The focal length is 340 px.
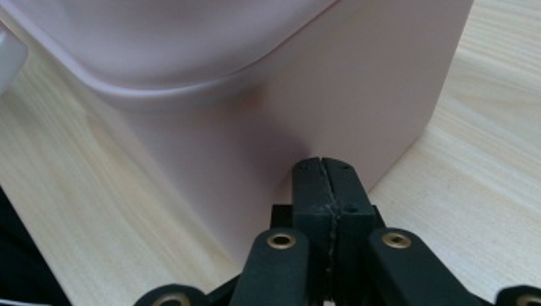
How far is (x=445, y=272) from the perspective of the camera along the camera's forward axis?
0.195 ft

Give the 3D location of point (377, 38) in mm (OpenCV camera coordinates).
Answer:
(30, -31, 94)

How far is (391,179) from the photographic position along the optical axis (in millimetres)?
189

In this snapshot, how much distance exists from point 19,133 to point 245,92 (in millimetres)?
255

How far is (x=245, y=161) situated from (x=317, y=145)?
29 millimetres

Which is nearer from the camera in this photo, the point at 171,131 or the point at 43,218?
the point at 171,131

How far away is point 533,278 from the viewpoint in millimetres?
146

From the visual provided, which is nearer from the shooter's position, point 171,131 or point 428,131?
point 171,131

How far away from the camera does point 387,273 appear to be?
6.1 centimetres

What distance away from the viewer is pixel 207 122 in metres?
0.075

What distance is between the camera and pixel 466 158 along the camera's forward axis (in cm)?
19.0

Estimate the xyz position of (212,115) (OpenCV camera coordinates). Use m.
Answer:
(-0.012, -0.008, 0.074)

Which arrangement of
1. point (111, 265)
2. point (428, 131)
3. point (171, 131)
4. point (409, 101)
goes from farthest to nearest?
point (428, 131) > point (111, 265) > point (409, 101) > point (171, 131)

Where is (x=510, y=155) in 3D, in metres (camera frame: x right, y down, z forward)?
(0.136, 0.001, 0.187)

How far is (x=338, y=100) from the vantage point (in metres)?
0.096

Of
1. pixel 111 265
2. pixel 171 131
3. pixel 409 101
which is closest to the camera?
pixel 171 131

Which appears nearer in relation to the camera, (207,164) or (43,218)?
(207,164)

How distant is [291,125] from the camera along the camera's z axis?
0.088 meters

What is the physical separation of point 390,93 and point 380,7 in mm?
52

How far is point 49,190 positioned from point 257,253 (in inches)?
8.04

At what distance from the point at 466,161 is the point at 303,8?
162 millimetres

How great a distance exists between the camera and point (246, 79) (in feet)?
0.229

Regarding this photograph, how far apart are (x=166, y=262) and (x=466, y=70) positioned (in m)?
0.229
